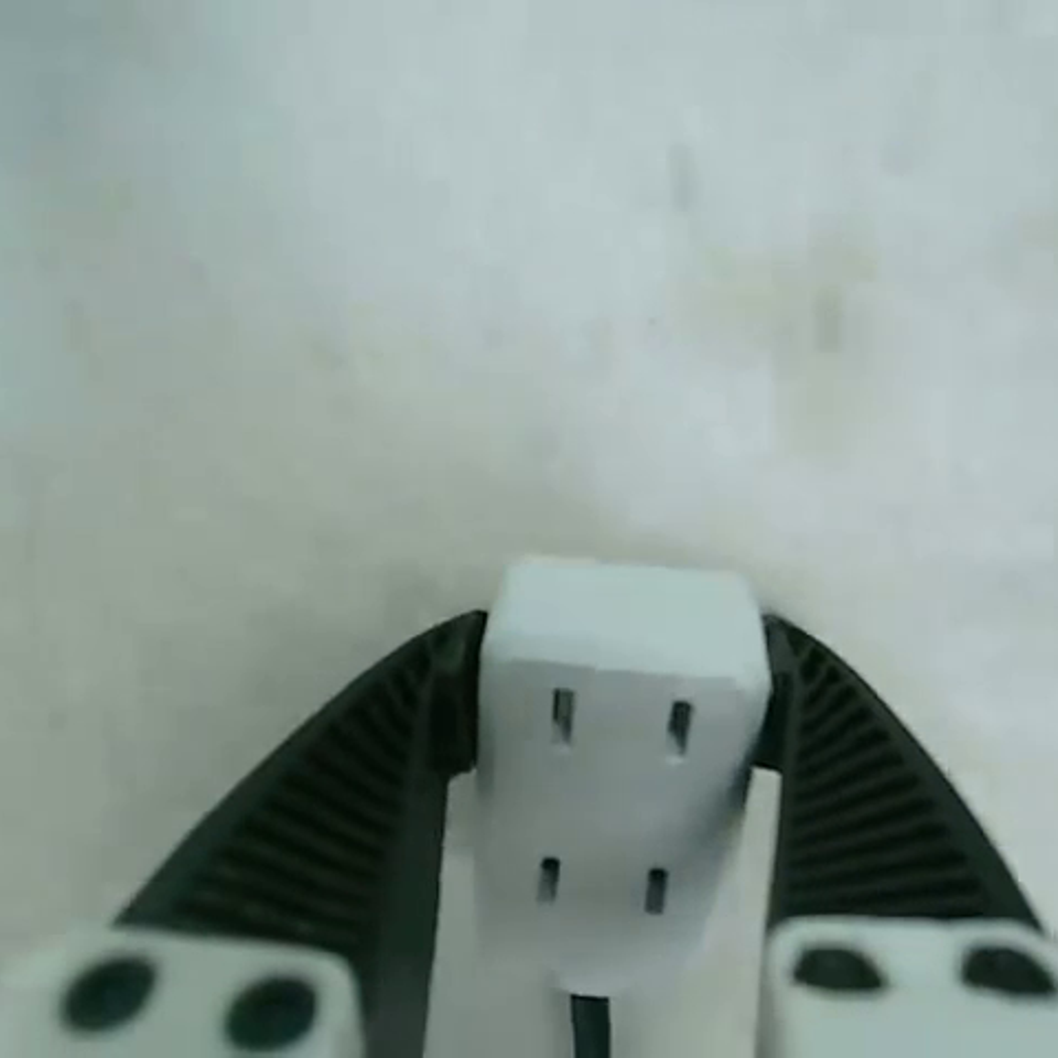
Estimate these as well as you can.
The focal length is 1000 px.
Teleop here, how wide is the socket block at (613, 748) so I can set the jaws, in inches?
1.3

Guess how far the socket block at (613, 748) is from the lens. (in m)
0.120

